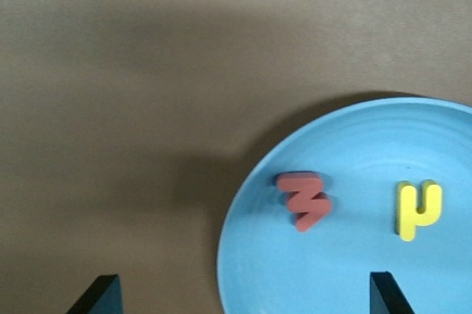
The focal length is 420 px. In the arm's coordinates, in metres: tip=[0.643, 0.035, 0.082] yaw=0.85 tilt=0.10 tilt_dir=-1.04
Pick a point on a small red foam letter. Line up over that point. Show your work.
Small red foam letter: at (307, 200)
Where the gripper would land: (257, 205)
Offset right in the image ≈ 0.027 m
Offset up in the image ≈ 0.002 m
Image right, in the arm's axes = (cos(yaw), sin(yaw)) = (cos(0.85), sin(0.85)) = (0.660, 0.751)
Image up, in the arm's axes = (-sin(yaw), cos(yaw)) = (-0.751, 0.660)
Move = offset right × image right + offset up × image up = 0.027 × (0.660, 0.751) + 0.002 × (-0.751, 0.660) = (0.016, 0.022) m
Goal = tip + move = (0.643, 0.035) + (0.016, 0.022) = (0.659, 0.057) m
Distance to move = √(0.016² + 0.022²) = 0.027 m
Lined up before the move (within 0.02 m)? 0.027 ≥ 0.02, so no
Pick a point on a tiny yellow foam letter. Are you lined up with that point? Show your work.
Tiny yellow foam letter: at (410, 216)
Where the gripper would land: (257, 205)
Offset right in the image ≈ 0.085 m
Offset up in the image ≈ -0.008 m
Image right, in the arm's axes = (cos(yaw), sin(yaw)) = (cos(0.85), sin(0.85)) = (0.660, 0.751)
Image up, in the arm's axes = (-sin(yaw), cos(yaw)) = (-0.751, 0.660)
Move = offset right × image right + offset up × image up = 0.085 × (0.660, 0.751) + (-0.008) × (-0.751, 0.660) = (0.062, 0.059) m
Goal = tip + move = (0.643, 0.035) + (0.062, 0.059) = (0.705, 0.094) m
Distance to move = √(0.062² + 0.059²) = 0.086 m
Lined up (within 0.02 m)? 0.086 ≥ 0.02, so no
